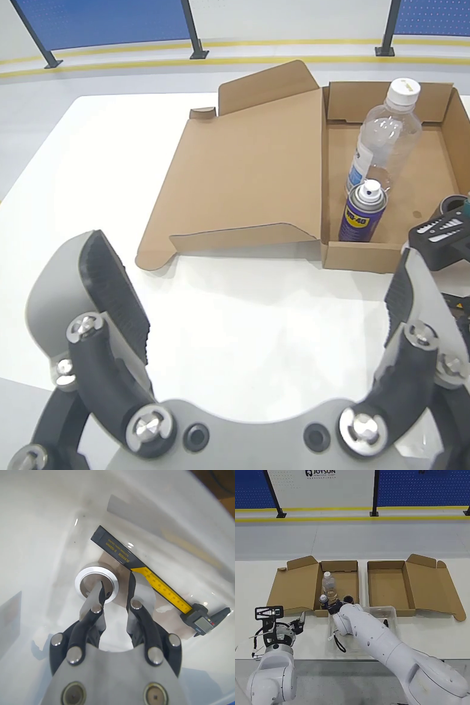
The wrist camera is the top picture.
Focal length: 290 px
**Between the blue spray can @ (x=361, y=217) and the white tabletop @ (x=238, y=312), how far is it?**
Approximately 19.2 cm.

**For this image, determine the depth of the blue spray can @ (x=361, y=217).**
32.3 cm.

**Which is farther from the spot the photo was taken from, the white tabletop @ (x=238, y=312) or the spot at pixel (x=239, y=23)?**
Farther: the spot at pixel (x=239, y=23)

